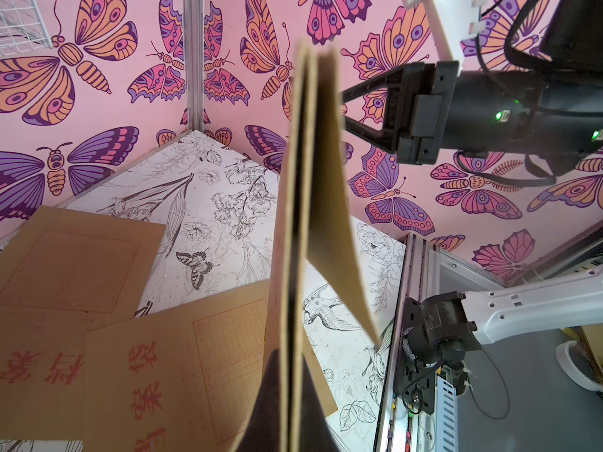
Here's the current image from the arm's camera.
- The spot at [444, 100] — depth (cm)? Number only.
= 18.4
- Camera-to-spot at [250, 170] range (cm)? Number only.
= 72.9
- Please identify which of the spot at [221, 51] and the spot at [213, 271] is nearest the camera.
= spot at [213, 271]
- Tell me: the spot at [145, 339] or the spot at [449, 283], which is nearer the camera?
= spot at [145, 339]
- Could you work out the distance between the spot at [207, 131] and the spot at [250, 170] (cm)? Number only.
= 23.0
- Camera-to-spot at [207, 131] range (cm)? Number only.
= 81.5
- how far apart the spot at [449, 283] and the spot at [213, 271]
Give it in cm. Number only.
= 57.8
